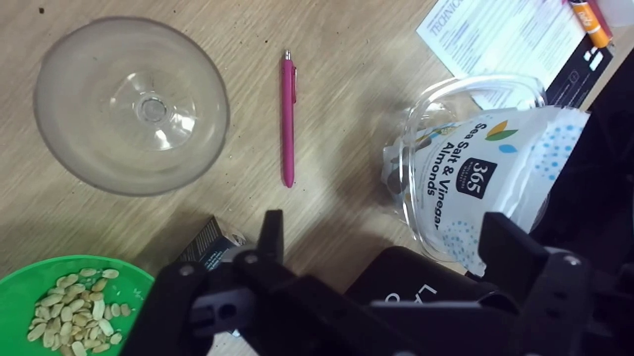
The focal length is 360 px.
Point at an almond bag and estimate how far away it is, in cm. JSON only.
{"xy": [467, 175], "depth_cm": 34.8}
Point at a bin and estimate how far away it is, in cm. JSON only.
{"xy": [411, 277], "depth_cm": 39.4}
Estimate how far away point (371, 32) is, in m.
0.412
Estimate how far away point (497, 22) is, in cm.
47.3
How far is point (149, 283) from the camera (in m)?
0.307
